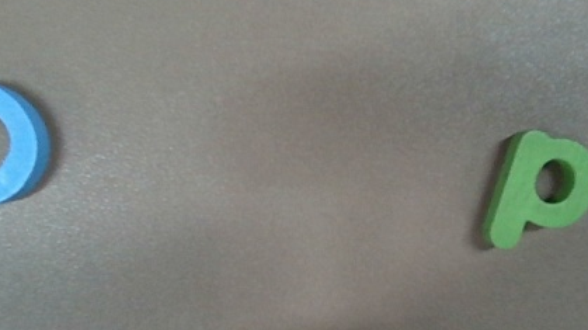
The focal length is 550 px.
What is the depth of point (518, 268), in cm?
15.1
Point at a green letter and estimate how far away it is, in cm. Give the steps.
Location: (515, 207)
Edges: (498, 182), (586, 210)
Span in the image = √((586 − 498)² + (210 − 182)²) = 92 px
True span ≈ 2.5 cm
Depth = focal length × true span ÷ span in the image = 550 × 2.5 ÷ 92 = 14.9 cm
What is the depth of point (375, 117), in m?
0.145
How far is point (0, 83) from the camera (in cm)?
14.3
